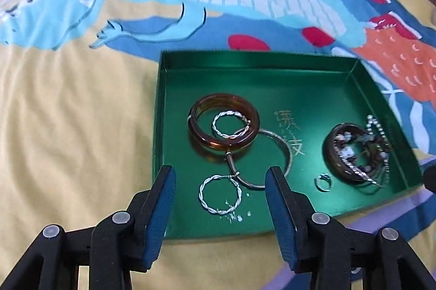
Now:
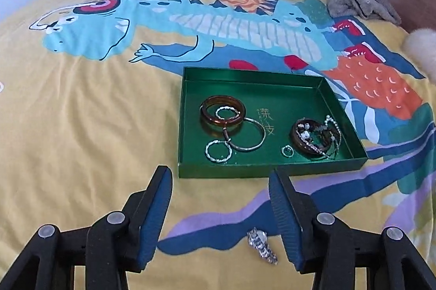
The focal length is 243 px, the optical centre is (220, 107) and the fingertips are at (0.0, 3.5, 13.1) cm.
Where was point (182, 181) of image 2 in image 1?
[167, 250]
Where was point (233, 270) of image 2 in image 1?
out of view
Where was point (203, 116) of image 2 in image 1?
[193, 133]
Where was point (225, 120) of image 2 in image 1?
[229, 141]
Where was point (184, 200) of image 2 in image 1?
[173, 281]
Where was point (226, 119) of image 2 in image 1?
[229, 136]
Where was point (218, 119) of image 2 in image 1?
[217, 139]
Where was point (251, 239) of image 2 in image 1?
out of view
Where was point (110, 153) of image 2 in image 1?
[57, 202]
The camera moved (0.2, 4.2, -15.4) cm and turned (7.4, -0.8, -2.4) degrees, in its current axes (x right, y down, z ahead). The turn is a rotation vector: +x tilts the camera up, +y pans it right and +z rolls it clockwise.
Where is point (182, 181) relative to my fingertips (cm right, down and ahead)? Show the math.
Match in image 1: (167, 250)
Lens distortion: too large to triangulate
Estimated depth ≈ 31.6 cm
Right of the camera ≈ -5.1 cm
Down from the camera ≈ 9.9 cm
Offset = (right, down, depth) − fingertips = (-5.1, 9.9, 31.6) − (0.0, 3.5, 13.1) = (-5.1, 6.4, 18.5) cm
Between the fingers? no
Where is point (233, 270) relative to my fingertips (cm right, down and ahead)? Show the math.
Match in image 1: out of view, so can't triangulate
Estimated depth ≈ 23.4 cm
Right of the camera ≈ 1.5 cm
Down from the camera ≈ 18.8 cm
Offset = (right, down, depth) − fingertips = (1.5, 18.8, 23.4) − (0.0, 3.5, 13.1) = (1.5, 15.3, 10.3) cm
Between the fingers? no
